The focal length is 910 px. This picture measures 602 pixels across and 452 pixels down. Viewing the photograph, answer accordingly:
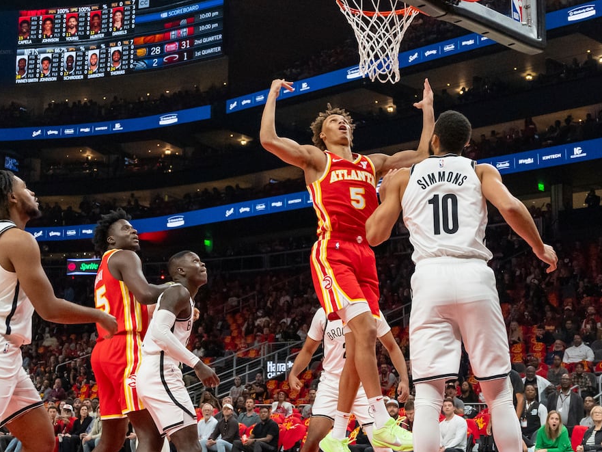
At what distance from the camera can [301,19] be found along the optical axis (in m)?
31.3

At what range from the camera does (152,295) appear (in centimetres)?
533

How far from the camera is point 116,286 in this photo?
19.2 ft

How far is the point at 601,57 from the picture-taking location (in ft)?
75.5

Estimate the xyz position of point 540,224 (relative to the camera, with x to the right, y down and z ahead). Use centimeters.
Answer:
(589, -3, 2215)

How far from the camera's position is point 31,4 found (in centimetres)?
3330

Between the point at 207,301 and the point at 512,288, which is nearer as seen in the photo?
the point at 512,288

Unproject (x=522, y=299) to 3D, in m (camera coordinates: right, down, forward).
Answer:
(4.92, 1.64, 20.02)

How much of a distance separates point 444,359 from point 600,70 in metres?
17.9

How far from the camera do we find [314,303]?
79.8 ft

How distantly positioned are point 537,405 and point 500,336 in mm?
7811

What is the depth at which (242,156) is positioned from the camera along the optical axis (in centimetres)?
2785

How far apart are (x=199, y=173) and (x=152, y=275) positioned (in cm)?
451

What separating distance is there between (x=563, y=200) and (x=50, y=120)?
17946 millimetres

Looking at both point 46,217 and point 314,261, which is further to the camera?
point 46,217

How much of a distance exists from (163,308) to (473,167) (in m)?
2.06

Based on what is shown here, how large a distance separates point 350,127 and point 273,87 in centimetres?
65

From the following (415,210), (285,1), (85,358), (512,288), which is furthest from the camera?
(285,1)

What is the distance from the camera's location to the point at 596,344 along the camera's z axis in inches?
627

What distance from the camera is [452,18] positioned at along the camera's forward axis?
24.5ft

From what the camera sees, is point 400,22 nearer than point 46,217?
Yes

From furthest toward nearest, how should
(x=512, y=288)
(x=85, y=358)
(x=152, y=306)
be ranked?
(x=85, y=358) > (x=512, y=288) > (x=152, y=306)

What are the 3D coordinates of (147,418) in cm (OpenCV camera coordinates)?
(-93, 117, 556)
